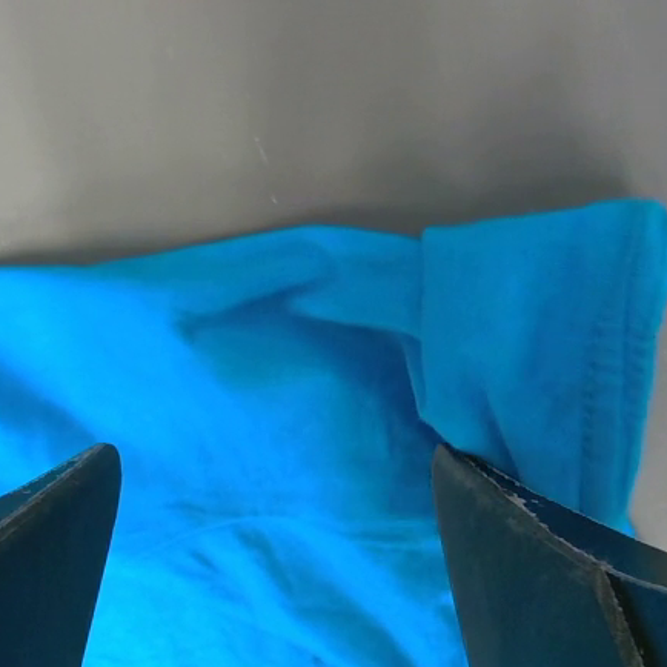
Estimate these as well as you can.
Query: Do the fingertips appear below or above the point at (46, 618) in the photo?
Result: above
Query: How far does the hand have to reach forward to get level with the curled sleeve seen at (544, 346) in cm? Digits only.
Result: 1.1
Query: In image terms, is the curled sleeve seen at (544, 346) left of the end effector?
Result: nope
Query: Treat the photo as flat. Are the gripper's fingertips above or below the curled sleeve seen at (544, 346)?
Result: below
